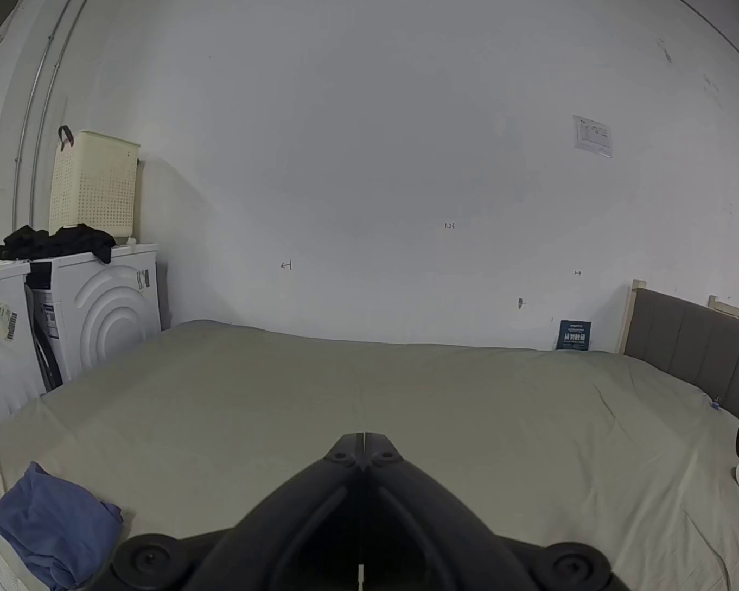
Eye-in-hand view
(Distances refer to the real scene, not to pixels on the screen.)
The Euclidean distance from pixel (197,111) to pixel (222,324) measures 1023 mm.
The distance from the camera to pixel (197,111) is 1150 mm.
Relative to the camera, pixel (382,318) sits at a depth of 1247 mm.
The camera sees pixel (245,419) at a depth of 590 mm.
